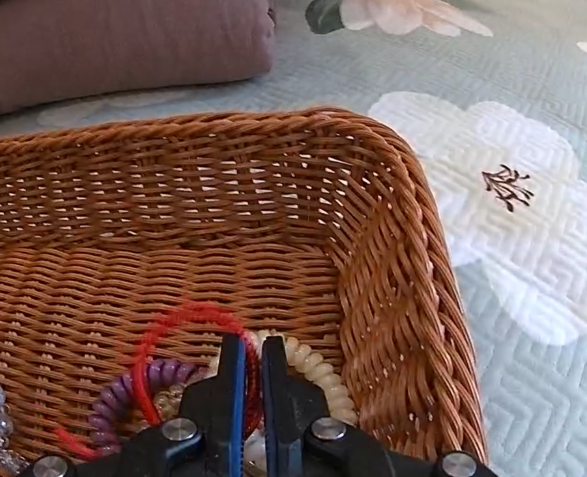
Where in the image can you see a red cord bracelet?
(181, 325)

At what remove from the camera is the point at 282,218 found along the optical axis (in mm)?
198

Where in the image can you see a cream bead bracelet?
(317, 366)

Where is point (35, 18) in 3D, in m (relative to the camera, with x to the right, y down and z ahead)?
(-0.193, -0.171, 0.245)

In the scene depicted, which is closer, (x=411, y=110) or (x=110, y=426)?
(x=110, y=426)

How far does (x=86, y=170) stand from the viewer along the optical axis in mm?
185

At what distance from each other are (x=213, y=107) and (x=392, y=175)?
183 mm

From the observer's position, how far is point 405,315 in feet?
0.419

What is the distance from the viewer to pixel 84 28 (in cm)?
25.4

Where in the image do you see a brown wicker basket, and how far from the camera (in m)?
[399,223], 0.147 m

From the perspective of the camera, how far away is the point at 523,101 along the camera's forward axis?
301 millimetres

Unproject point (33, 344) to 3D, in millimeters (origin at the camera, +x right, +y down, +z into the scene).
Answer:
(-116, 48, 157)

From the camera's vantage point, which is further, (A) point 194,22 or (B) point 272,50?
(B) point 272,50

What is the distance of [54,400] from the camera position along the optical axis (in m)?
0.143

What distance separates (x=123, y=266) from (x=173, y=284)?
0.099ft

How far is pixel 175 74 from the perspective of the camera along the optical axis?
0.290 m

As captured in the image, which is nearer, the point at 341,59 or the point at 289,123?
the point at 289,123

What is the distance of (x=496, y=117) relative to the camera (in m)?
0.284

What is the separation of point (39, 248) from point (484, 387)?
0.771ft

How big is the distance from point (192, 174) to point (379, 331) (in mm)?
107
